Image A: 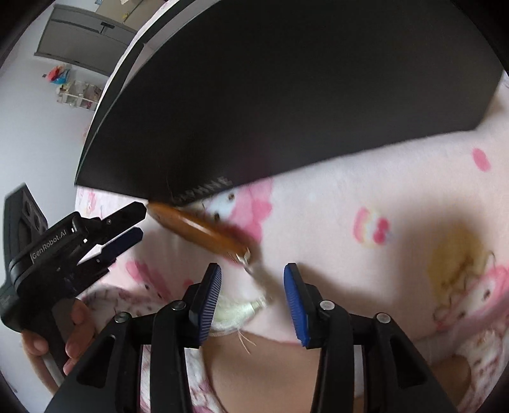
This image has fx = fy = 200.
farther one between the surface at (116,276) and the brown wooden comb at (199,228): the surface at (116,276)
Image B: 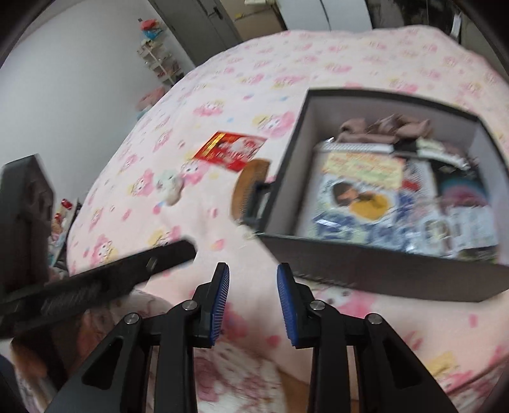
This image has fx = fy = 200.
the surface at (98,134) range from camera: 55 inches
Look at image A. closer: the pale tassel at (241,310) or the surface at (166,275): the pale tassel at (241,310)
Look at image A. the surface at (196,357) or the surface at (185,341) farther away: the surface at (196,357)
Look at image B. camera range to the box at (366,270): 5 inches
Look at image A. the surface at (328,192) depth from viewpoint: 5 inches
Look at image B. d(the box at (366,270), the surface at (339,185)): 5 inches
